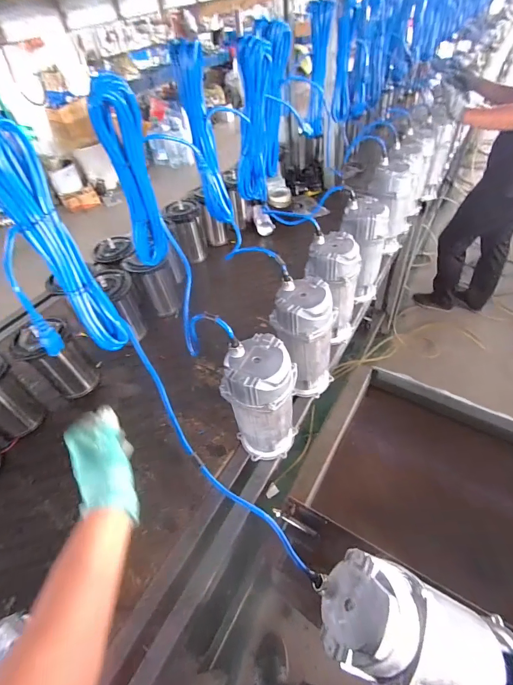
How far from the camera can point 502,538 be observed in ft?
2.691

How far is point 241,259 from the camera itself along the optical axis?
55.56 inches

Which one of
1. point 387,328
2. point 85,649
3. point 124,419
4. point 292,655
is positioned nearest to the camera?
point 85,649

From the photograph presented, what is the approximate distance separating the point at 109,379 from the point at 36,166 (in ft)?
2.136

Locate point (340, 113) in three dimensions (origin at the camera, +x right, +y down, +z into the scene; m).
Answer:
(0.360, -0.965, 1.426)

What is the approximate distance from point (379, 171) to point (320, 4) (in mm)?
520

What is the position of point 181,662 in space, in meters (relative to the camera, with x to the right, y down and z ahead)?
(-0.216, 0.936, 0.980)

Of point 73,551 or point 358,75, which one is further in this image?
point 358,75

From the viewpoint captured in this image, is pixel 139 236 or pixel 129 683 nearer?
pixel 129 683

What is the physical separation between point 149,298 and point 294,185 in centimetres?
102.2

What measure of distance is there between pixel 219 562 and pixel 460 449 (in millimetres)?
697

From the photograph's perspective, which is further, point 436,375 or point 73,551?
point 436,375

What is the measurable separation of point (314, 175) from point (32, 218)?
1.666m

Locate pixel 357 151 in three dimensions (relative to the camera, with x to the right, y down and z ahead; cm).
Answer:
(59.3, -111.6, 196.6)

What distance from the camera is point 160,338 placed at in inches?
43.84

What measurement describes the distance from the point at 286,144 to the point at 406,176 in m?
0.731

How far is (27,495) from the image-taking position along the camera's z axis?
2.592 ft

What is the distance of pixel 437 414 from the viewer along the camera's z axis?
947 mm

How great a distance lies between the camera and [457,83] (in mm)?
1760

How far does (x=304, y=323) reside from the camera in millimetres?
691

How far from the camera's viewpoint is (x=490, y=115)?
1400 millimetres

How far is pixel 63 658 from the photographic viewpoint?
0.332 meters

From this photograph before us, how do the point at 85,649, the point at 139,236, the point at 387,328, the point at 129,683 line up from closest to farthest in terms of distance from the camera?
the point at 85,649 < the point at 129,683 < the point at 139,236 < the point at 387,328
